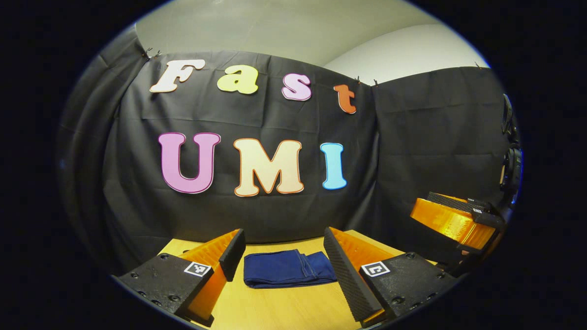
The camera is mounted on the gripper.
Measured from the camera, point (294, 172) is 83.1 centimetres away.
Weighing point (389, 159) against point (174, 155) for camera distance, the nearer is point (174, 155).
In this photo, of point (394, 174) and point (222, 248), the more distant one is point (394, 174).
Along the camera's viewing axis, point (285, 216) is 79.8 centimetres out.
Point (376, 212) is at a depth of 106.8 centimetres.
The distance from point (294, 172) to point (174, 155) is 62.8 centimetres.
